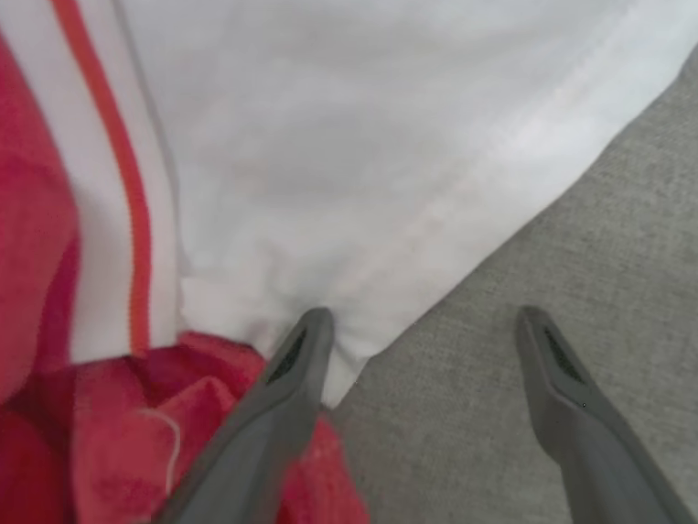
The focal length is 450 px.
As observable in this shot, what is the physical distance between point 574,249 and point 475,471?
2.59 inches

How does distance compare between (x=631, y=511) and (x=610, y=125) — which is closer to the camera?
(x=631, y=511)

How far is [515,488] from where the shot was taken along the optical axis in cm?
11.8

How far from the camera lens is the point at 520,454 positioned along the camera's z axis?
0.388 feet

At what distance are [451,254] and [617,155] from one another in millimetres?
56

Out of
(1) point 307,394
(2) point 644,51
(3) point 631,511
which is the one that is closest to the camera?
(3) point 631,511

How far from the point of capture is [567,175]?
11.3 cm

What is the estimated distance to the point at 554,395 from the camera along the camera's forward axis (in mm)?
79

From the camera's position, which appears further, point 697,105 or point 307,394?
point 697,105

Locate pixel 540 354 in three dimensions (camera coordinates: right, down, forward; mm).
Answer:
(39, 19, 88)

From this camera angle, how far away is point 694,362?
0.372ft

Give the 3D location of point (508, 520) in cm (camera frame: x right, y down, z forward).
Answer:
(4.3, 7.0, 11.9)

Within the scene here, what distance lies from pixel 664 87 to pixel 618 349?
75 mm

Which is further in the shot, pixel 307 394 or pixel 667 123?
pixel 667 123

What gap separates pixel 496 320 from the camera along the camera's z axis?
0.391ft

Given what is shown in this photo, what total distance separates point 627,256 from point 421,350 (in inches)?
2.47

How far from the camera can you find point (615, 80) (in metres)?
0.110

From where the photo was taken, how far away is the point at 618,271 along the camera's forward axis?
0.116m

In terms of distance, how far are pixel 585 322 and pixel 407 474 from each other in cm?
6.3

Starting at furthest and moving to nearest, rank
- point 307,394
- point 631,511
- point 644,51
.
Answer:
point 644,51 > point 307,394 > point 631,511

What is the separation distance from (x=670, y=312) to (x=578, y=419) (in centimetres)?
6.6

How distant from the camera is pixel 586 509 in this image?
66 millimetres

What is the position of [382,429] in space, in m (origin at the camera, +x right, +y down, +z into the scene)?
(0.009, 0.045, 0.123)
